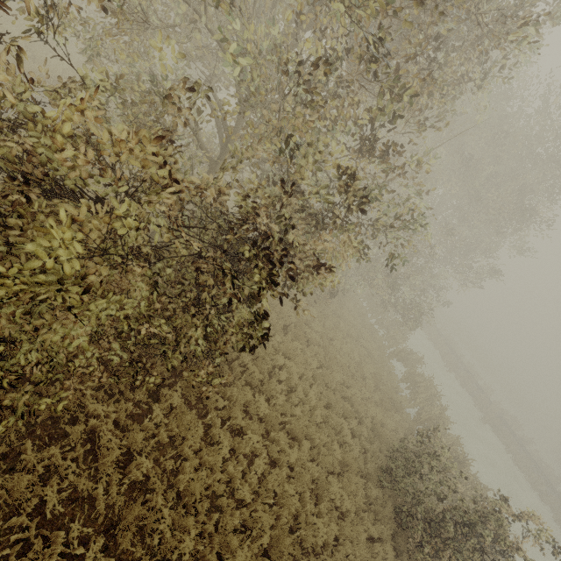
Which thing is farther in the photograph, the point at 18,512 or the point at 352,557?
the point at 352,557

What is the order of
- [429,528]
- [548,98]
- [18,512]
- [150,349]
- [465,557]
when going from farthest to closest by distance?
[548,98] > [429,528] > [465,557] > [150,349] > [18,512]

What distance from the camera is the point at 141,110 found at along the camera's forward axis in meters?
5.25

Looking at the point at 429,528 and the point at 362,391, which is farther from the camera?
the point at 362,391

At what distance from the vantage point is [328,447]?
9992 millimetres

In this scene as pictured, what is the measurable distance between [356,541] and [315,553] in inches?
61.5

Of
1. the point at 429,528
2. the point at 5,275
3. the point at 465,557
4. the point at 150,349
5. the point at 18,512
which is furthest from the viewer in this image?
the point at 429,528

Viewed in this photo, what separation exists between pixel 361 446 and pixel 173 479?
824 centimetres

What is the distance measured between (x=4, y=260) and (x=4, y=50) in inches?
80.8

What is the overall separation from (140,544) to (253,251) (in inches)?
227

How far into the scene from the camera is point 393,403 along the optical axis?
1579 centimetres

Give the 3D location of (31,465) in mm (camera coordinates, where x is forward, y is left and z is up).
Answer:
(4656, 4140, -3077)

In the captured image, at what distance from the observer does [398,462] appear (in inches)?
412

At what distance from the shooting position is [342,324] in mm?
16797

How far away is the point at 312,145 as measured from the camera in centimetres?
388

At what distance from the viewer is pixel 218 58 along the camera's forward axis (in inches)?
335

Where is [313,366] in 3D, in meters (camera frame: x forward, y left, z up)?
(11.80, -1.38, -3.63)

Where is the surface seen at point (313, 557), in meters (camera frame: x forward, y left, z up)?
(7.33, -0.86, -7.23)

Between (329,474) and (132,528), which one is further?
(329,474)

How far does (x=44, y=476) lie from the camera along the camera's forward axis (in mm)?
4824

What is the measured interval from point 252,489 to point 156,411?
10.9 feet

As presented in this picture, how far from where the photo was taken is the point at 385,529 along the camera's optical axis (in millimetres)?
9281
